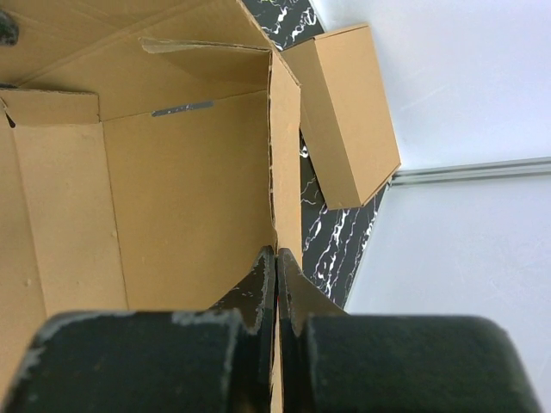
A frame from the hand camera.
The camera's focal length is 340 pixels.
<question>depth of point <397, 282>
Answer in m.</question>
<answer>It's about 0.645 m away.</answer>
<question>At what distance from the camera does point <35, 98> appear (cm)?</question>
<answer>Looks like 24.5 cm.</answer>
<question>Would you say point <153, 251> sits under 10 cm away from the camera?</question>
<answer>No.</answer>
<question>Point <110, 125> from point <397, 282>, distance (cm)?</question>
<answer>They're about 55.7 cm apart.</answer>
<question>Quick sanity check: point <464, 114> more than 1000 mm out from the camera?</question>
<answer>No.</answer>
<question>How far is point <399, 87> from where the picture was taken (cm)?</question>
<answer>Maybe 64.4 cm.</answer>
